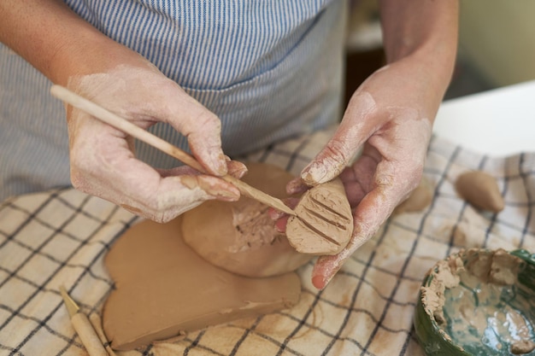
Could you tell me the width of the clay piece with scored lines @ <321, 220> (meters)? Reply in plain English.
Edge to edge, the clay piece with scored lines @ <321, 220> spans 0.045m.
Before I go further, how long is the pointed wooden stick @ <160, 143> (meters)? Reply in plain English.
The longest side of the pointed wooden stick @ <160, 143> is approximately 0.182m.
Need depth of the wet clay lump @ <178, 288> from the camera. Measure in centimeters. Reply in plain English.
The camera is separated from the wet clay lump @ <178, 288> by 65.8cm.
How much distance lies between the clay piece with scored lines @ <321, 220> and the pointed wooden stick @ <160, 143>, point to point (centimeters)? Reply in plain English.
The distance of the clay piece with scored lines @ <321, 220> from the pointed wooden stick @ <160, 143> is about 13.2cm.
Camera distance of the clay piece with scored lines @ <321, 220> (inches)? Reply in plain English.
In camera coordinates, the clay piece with scored lines @ <321, 220> has a depth of 24.4in.
